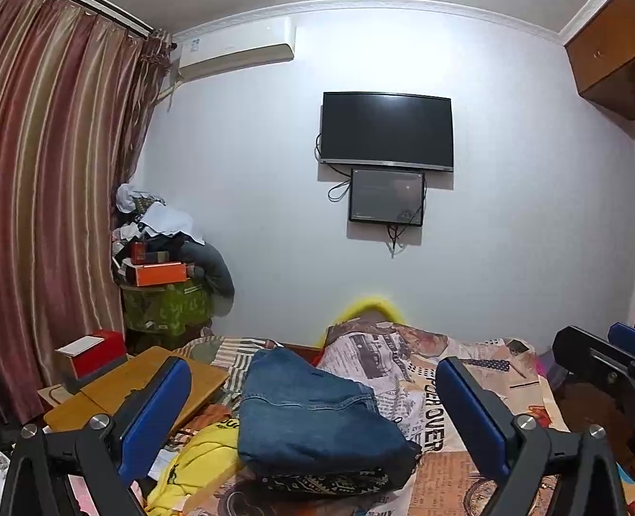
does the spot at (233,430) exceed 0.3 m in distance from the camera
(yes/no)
yes
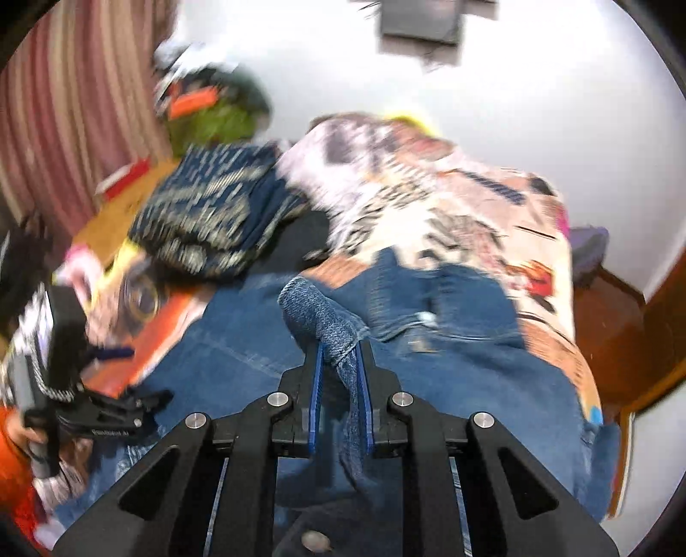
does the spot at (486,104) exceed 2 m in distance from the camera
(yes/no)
no
